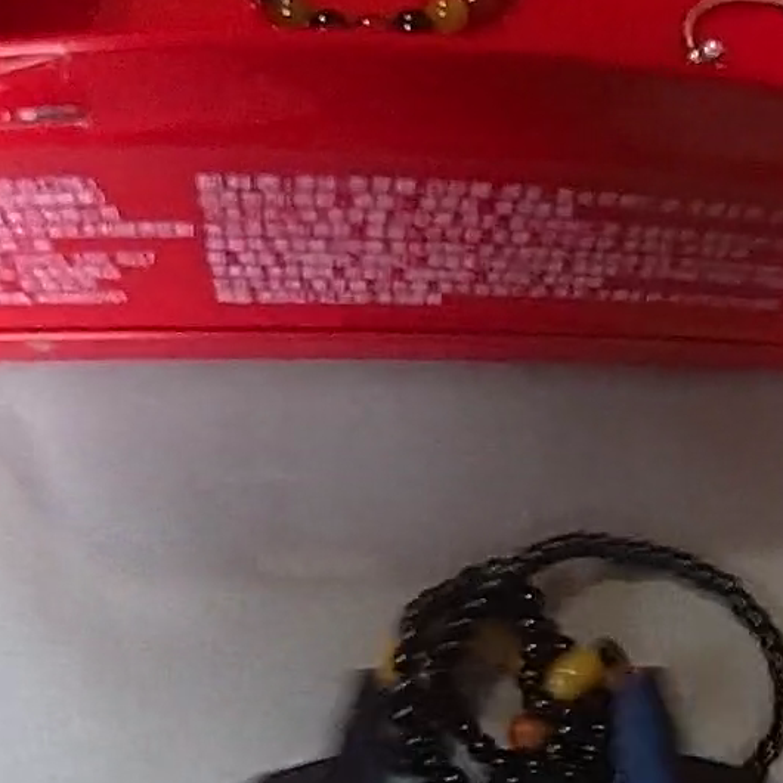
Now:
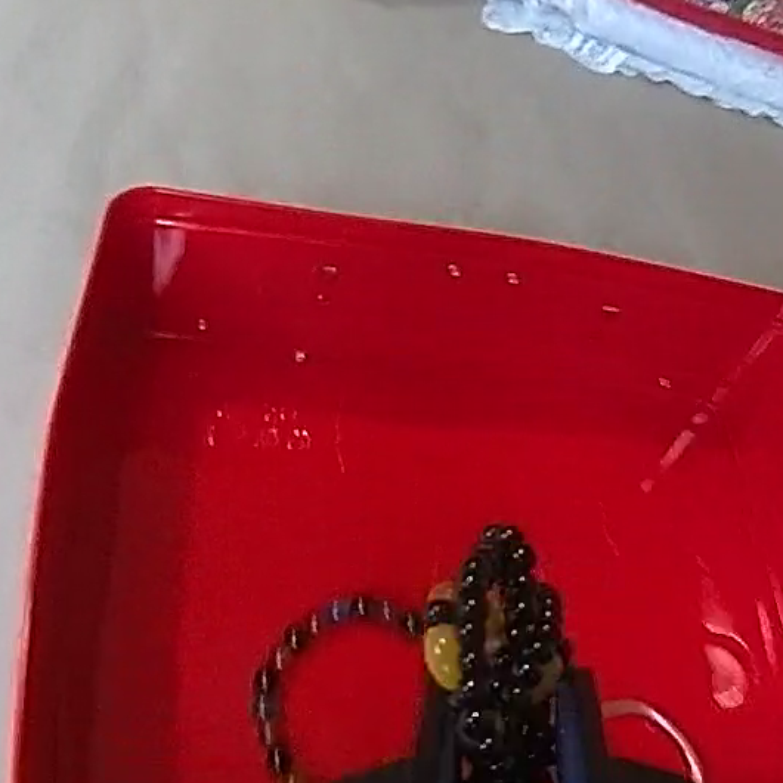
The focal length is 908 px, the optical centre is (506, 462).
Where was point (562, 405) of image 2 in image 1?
out of view
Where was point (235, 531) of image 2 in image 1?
out of view
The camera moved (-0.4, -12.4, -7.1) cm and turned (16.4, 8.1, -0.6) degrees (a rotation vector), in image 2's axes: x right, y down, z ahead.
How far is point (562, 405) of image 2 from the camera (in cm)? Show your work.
In image 1: out of view, so can't triangulate
Depth by eye ≈ 34.5 cm
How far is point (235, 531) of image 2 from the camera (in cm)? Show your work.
In image 1: out of view, so can't triangulate
Depth by eye ≈ 27.0 cm
